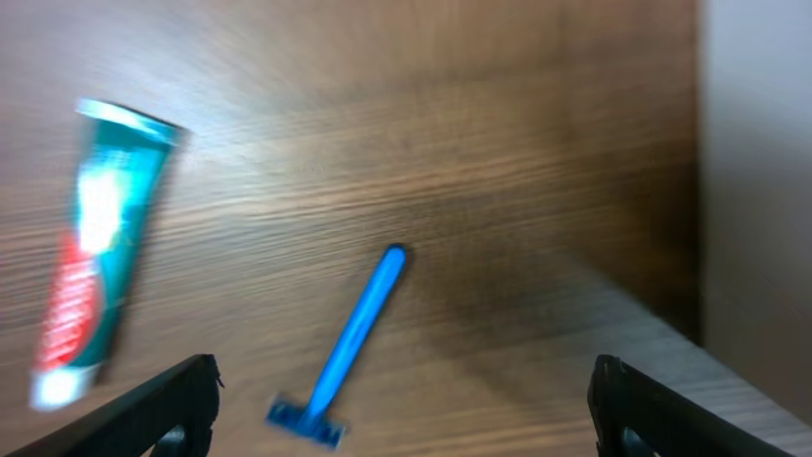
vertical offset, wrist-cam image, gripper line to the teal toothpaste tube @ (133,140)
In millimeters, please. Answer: up by 30 mm
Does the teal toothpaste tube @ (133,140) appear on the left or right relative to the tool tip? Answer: left
